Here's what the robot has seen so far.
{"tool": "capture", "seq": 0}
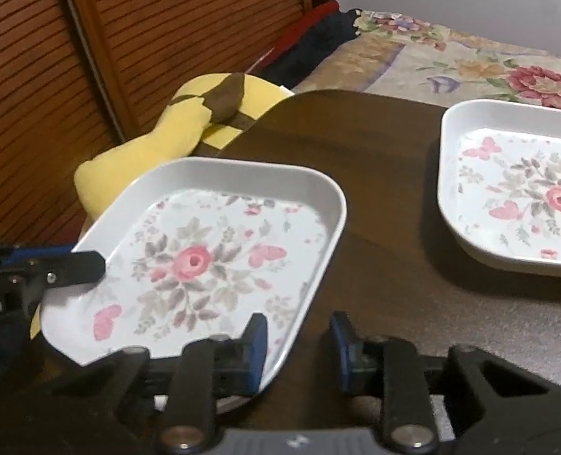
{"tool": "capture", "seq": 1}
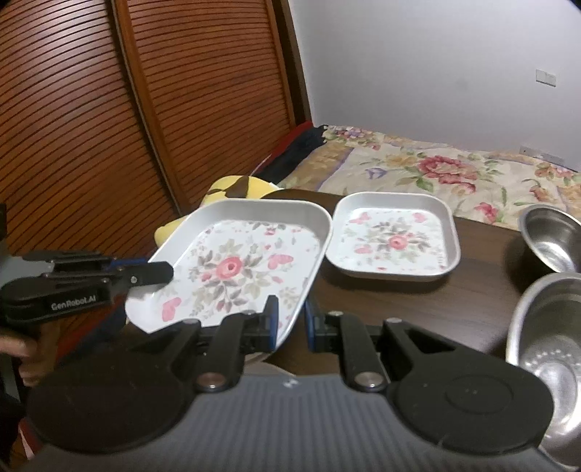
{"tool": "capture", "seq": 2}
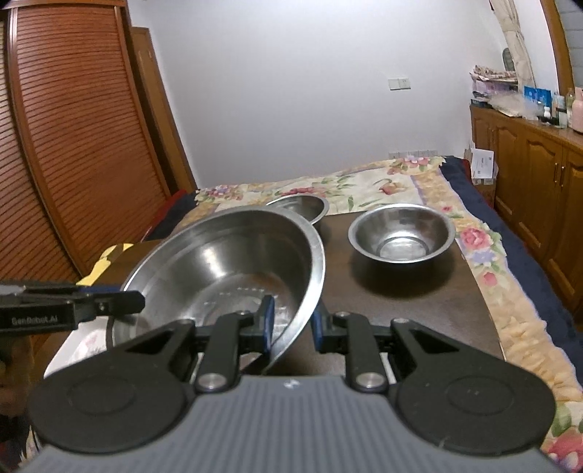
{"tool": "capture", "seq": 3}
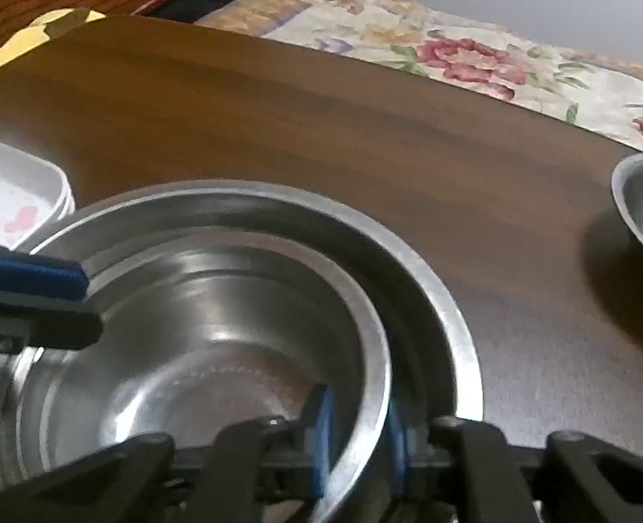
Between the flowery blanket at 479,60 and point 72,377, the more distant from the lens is the flowery blanket at 479,60.
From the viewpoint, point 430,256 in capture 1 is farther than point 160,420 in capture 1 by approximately 21.6 cm.
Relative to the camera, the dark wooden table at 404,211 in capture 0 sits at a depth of 19.3 cm.
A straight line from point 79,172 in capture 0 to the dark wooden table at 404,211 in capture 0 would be 35.7 cm long.
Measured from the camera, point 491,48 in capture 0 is 99.9 cm away.
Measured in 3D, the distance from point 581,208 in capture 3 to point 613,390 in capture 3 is 13.2 cm.
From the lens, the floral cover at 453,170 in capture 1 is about 90.8 cm away.
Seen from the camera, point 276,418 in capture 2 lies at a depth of 4.6 cm.
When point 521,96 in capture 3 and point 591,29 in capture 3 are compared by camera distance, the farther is point 591,29 in capture 3.
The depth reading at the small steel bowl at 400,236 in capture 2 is 33.7 cm.
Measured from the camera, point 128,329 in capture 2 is 16.7 cm away.
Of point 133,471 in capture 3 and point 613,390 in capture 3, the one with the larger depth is point 613,390 in capture 3.
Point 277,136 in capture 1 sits 115.9 cm from the camera.
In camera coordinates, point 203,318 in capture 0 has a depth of 16.3 cm.
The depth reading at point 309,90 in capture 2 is 184.1 cm.
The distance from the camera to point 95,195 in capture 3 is 29.6 cm.
